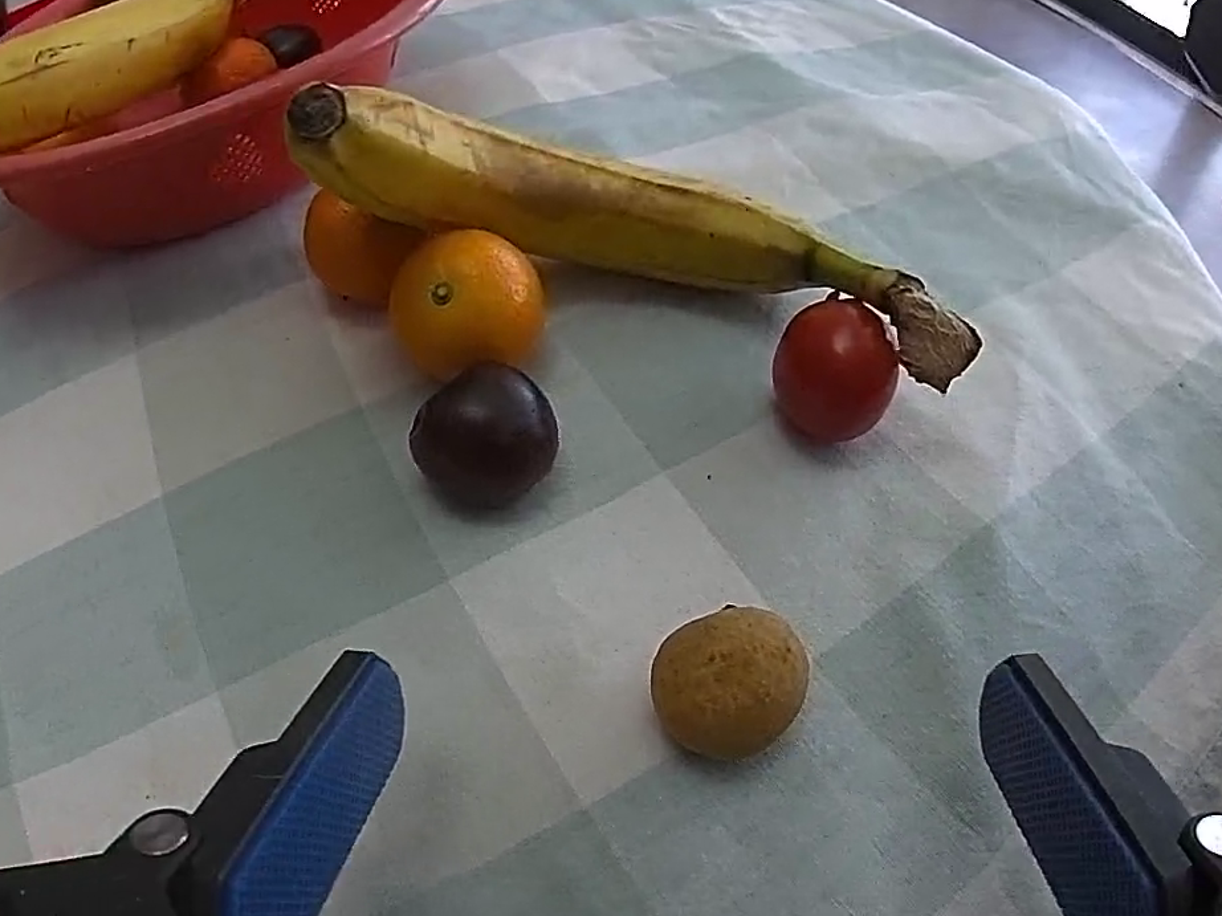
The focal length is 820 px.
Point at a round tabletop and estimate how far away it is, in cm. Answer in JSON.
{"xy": [842, 3], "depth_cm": 37.6}
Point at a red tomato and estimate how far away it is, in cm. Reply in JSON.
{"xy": [834, 371], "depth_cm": 17.7}
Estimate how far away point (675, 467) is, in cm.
18.2
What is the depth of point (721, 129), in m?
0.273
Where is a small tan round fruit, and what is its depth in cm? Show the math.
Location: (728, 682)
Opposite edges: (657, 717), (808, 652)
Span in pixels = √((808 − 657)² + (717 − 652)²) = 164 px
Actual span ≈ 2.8 cm
Depth = focal length × actual span / span in pixels = 820 × 2.8 / 164 = 14.0 cm
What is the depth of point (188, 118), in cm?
16.2
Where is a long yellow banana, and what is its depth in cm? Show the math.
Location: (582, 204)
Opposite edges: (619, 275), (651, 168)
Span in pixels = √((651 − 619)² + (275 − 168)²) = 112 px
Actual span ≈ 2.9 cm
Depth = focal length × actual span / span in pixels = 820 × 2.9 / 112 = 21.2 cm
